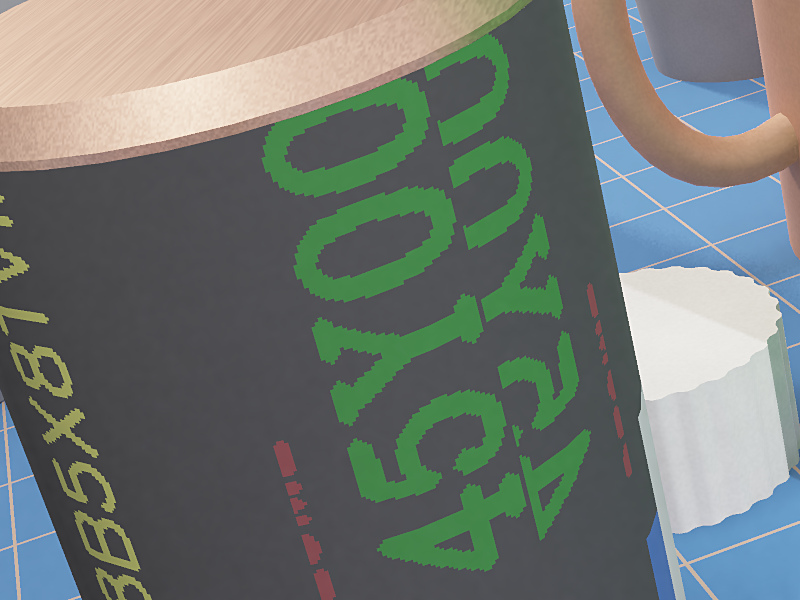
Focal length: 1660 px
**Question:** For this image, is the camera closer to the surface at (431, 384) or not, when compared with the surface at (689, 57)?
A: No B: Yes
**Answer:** B: Yes

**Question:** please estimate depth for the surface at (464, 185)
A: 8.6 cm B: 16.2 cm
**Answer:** B: 16.2 cm

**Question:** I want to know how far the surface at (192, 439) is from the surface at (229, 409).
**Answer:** 0.6 cm

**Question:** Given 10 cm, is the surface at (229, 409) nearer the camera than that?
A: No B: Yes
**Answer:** A: No

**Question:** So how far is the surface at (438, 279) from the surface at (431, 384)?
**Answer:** 1.1 cm

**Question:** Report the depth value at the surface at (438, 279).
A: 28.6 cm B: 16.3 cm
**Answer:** B: 16.3 cm

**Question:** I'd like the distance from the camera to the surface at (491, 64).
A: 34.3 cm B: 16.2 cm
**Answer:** B: 16.2 cm

